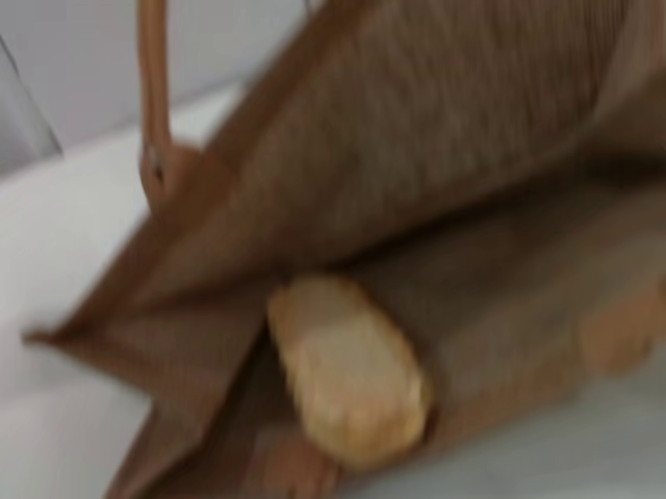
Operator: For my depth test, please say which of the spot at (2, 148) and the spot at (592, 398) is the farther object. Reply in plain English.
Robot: Of the pair the spot at (2, 148) and the spot at (592, 398), the one farther out is the spot at (2, 148).
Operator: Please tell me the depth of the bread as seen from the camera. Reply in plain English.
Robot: Measured from the camera, the bread is 12.0 in away.
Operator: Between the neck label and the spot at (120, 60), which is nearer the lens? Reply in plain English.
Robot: I can't answer that: there isn't a neck label in the photo.
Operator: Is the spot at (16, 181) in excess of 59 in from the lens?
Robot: no
